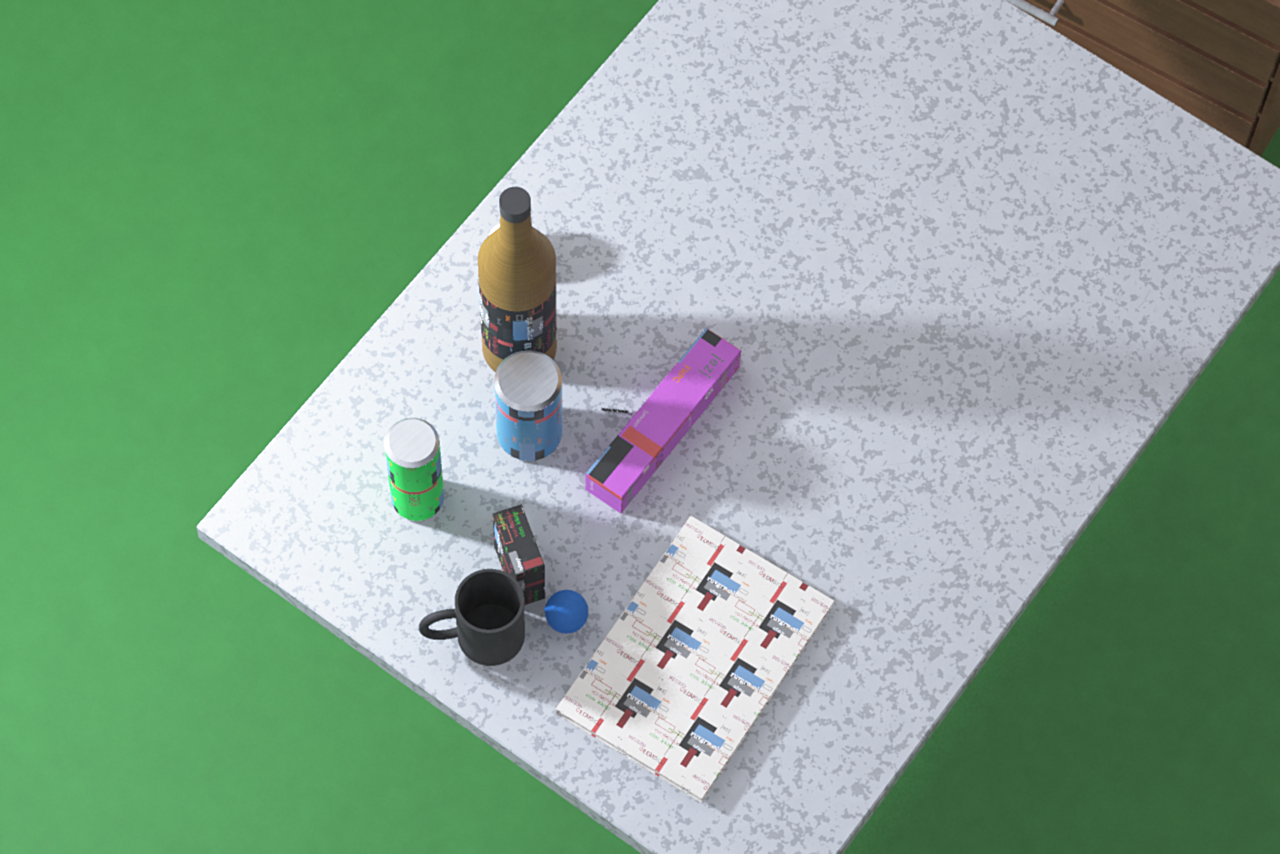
Q1. Based on this photo, what's the distance between the box @ x=519, y=552 and the bottle @ x=517, y=284?
A1. approx. 0.26 metres

Q2. Tell me the distance from the camera to the bottle @ x=517, y=284.
A2. approx. 3.17 metres

Q3. i need the depth for the spot at x=807, y=602
A3. approx. 3.23 metres

Q4. Which of the spot at x=136, y=406 and the spot at x=289, y=461 is the camera farther from?
A4. the spot at x=136, y=406

Q5. Depth to the spot at x=755, y=655, please.
A5. approx. 3.20 metres

Q6. Work out how far the spot at x=291, y=323 is from the book @ x=695, y=658.
A6. approx. 1.05 metres

Q7. what depth is the box @ x=519, y=552 at
A7. approx. 3.17 metres

